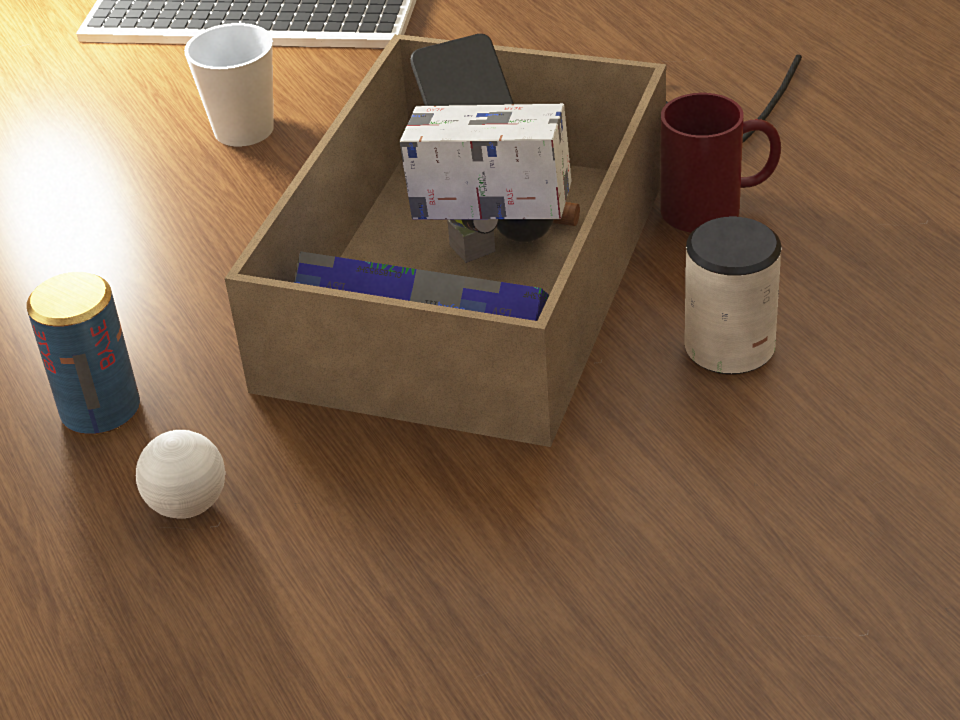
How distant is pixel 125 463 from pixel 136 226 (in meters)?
0.32

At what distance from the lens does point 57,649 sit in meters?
1.21

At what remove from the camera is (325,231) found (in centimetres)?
149.1

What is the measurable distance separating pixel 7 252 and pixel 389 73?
0.39m

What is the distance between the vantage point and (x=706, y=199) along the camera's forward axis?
1.51 meters

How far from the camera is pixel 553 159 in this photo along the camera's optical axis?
1.37 meters

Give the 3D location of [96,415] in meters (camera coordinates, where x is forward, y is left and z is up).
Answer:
(1.362, 0.306, -0.044)

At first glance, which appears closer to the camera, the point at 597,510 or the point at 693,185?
the point at 597,510

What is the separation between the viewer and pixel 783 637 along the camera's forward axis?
46.29 inches

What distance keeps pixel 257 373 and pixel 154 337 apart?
5.22 inches

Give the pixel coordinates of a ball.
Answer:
(180, 474)

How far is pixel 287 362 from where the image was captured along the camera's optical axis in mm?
1368

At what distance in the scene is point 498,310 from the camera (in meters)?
1.34

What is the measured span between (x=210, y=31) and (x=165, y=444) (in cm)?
56.1

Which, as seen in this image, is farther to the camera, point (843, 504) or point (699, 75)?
point (699, 75)

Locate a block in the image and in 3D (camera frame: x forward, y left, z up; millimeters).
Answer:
[470,242], at (1503, 8, 104)

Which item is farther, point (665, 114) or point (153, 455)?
point (665, 114)

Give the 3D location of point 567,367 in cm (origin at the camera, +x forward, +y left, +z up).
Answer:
(134.6, -6.9, -0.6)

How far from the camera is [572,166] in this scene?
63.72 inches
